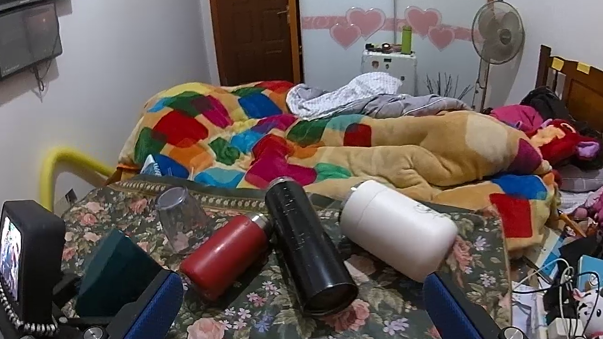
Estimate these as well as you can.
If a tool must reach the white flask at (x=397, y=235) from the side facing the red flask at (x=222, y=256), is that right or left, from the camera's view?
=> left
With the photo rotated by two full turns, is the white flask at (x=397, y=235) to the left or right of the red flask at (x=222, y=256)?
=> right
